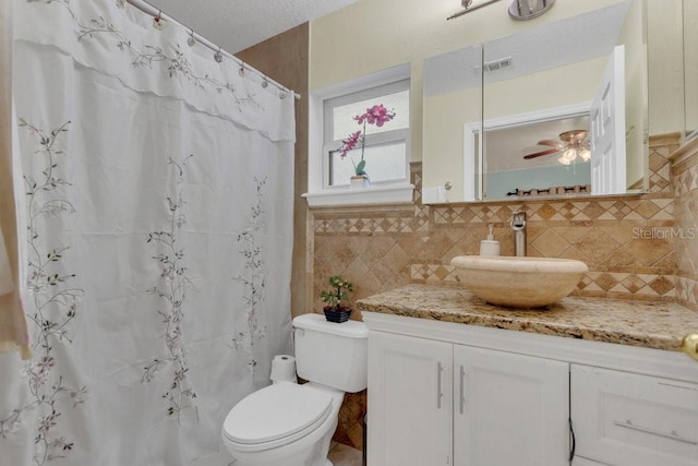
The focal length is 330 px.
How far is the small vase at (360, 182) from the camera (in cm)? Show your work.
Endpoints: (349, 182), (369, 182)
Real size: about 11.2 cm
Size in pixels = 369 - 349 = 20 px
Distance from the camera = focal length * real size / size in pixels = 330 * 11.2 / 20 = 184.8 cm
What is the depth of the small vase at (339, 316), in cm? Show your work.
Endpoints: (323, 312), (351, 313)
Real size: about 14.0 cm
Size in pixels = sqrt((351 - 323)^2 + (313 - 312)^2) = 28 px
Distance from the camera = focal length * real size / size in pixels = 330 * 14.0 / 28 = 165.0 cm
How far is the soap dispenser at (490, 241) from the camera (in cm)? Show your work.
Endpoints: (490, 223), (490, 256)
Real size: about 13.9 cm
Size in pixels = 256 - 223 = 33 px
Distance from the camera = focal length * real size / size in pixels = 330 * 13.9 / 33 = 139.0 cm
